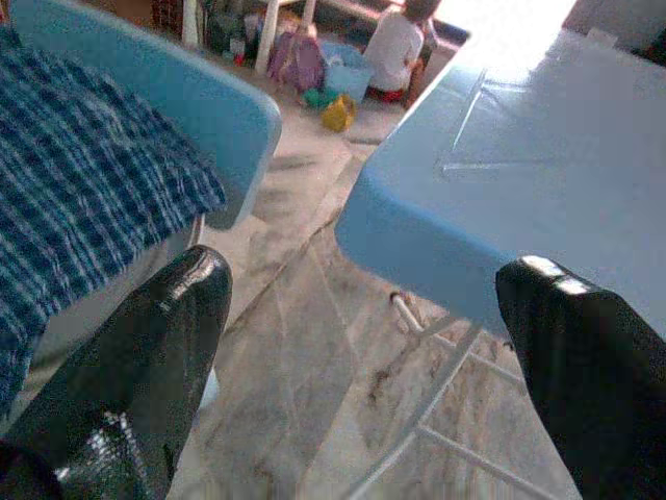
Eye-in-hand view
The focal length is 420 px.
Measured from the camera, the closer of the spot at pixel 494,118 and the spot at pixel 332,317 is the spot at pixel 494,118.
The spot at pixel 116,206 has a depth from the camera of 32.2 centimeters.
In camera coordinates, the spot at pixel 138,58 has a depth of 46.2 centimeters.
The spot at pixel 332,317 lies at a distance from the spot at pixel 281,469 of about 39.1 centimeters.
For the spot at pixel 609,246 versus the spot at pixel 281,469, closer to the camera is the spot at pixel 609,246.
